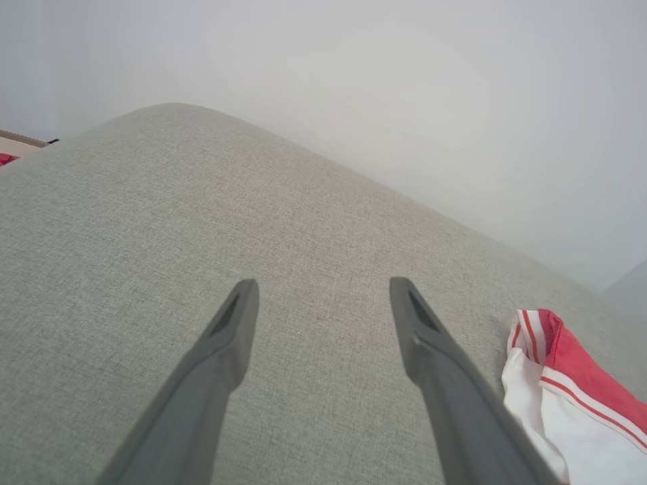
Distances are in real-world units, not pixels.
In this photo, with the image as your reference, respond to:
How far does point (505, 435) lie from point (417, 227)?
1.150 ft

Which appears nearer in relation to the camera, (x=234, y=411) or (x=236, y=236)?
(x=234, y=411)

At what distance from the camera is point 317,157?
1.510 ft

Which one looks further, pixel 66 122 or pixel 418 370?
pixel 66 122

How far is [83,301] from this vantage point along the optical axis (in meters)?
0.218

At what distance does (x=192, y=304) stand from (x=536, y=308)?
0.339 metres

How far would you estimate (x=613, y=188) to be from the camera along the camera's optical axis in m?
0.607

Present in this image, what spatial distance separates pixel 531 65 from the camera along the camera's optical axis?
514mm

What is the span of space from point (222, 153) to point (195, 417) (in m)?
0.362

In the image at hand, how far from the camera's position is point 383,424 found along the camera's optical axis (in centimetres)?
22.6

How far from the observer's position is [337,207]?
0.374 m

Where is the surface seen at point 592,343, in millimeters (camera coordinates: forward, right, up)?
(333, 282, -106)

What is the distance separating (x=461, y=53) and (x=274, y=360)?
55.8 cm

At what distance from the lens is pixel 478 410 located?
0.061m

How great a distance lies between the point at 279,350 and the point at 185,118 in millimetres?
348

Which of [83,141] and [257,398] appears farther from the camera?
[83,141]

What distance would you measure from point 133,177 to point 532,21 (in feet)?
1.943

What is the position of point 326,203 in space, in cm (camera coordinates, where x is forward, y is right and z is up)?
(37.4, 0.3, 4.5)

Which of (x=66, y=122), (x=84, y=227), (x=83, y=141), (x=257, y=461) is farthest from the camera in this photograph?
(x=66, y=122)

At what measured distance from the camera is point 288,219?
1.090ft

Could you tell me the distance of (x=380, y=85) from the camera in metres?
0.580

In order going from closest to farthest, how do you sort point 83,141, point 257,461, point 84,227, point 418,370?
point 418,370
point 257,461
point 84,227
point 83,141

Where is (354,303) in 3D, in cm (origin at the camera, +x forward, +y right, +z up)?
(28.2, 2.6, -5.2)
